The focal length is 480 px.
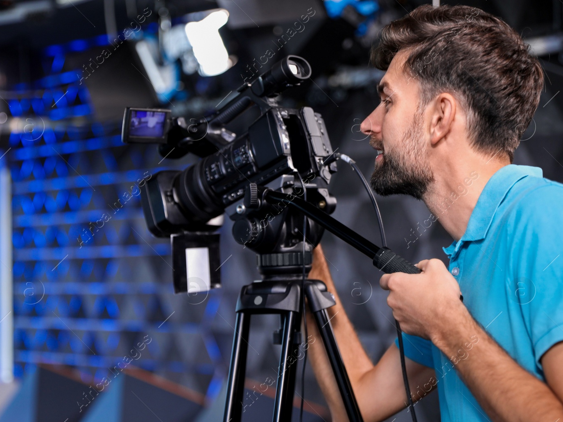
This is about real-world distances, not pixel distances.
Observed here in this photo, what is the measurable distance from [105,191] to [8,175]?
107cm

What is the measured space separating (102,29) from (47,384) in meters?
2.31

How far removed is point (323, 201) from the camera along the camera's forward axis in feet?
3.42

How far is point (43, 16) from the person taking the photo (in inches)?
116

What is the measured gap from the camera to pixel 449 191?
0.96m

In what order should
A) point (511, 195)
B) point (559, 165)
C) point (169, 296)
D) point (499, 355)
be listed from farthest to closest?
point (169, 296)
point (559, 165)
point (511, 195)
point (499, 355)

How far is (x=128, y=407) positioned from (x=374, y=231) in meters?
1.41

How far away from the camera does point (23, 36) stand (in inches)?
132

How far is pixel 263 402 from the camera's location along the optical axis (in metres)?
1.93

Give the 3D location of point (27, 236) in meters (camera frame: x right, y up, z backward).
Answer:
(-2.03, -0.20, -3.86)

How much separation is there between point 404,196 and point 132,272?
1.99 metres

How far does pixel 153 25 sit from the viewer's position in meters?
2.80

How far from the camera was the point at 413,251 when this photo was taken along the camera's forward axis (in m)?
2.42

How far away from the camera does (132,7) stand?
283cm

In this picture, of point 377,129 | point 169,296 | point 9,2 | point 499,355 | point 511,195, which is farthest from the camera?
point 169,296

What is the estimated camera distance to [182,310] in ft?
10.6

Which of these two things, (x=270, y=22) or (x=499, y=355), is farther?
(x=270, y=22)

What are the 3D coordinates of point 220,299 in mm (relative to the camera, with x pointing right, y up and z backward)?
(-392, -568, -3096)

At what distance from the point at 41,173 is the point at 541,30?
3.46m

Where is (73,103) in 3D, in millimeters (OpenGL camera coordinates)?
(-1544, 796, -3580)

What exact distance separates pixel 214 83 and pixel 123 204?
3.88 feet

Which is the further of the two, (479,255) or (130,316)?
(130,316)

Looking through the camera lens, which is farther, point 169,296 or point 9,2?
point 169,296
